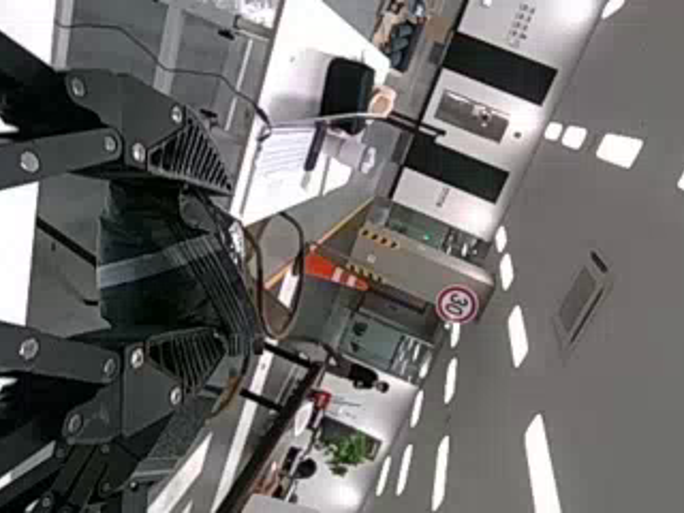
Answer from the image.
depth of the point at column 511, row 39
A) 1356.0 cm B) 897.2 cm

B

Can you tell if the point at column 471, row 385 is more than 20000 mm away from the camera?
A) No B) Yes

A

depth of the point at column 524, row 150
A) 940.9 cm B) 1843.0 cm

A

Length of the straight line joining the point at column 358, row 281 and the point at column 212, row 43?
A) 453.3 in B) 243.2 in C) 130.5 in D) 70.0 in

C

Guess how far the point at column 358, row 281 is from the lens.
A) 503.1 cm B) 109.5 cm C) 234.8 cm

A

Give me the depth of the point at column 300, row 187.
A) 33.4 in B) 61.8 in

B

